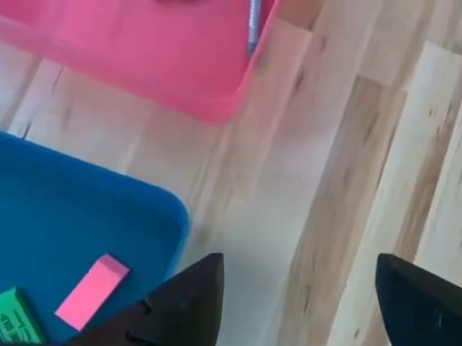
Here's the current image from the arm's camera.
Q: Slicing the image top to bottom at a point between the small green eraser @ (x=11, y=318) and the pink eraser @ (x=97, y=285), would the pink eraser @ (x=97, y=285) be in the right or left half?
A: right
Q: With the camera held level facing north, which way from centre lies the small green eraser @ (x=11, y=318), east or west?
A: west
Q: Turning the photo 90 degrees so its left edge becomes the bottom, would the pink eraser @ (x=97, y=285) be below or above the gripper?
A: below
